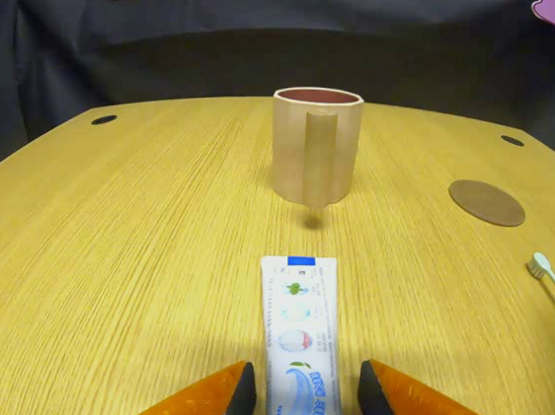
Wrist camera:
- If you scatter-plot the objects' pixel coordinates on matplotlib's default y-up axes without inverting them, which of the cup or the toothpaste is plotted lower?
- the cup
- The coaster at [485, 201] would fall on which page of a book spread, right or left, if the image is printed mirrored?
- left
